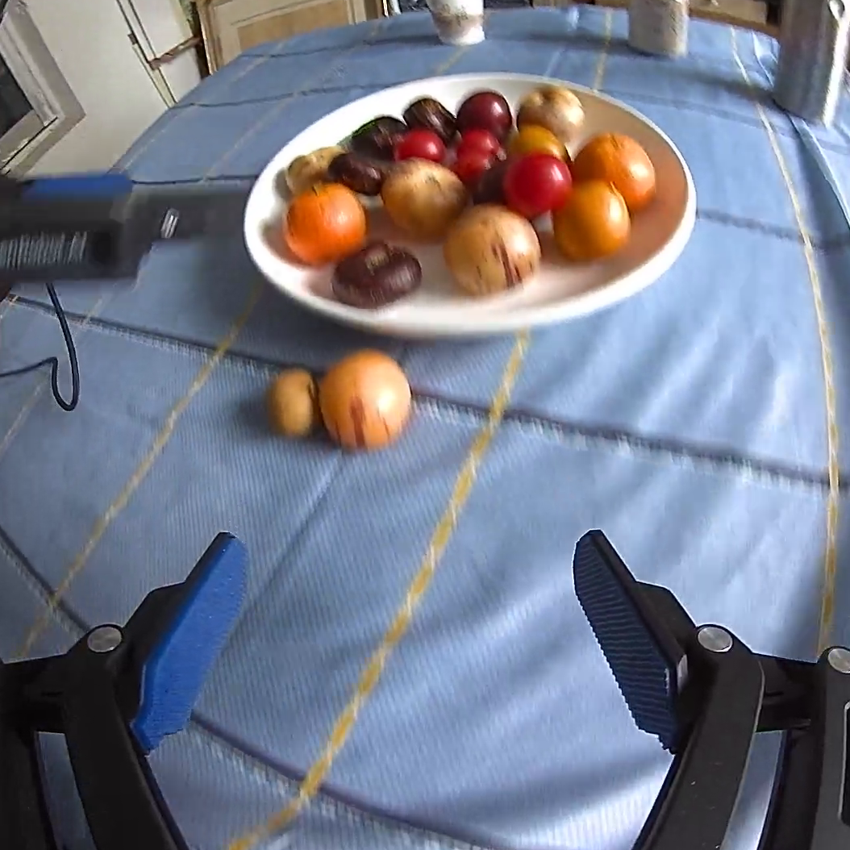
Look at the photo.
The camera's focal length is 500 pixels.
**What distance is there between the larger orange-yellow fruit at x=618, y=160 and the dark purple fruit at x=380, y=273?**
13.7 centimetres.

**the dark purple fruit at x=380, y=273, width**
4.1 centimetres.

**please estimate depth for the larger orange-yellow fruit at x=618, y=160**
21.7 centimetres.

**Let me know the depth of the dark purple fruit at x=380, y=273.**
22.2 centimetres.

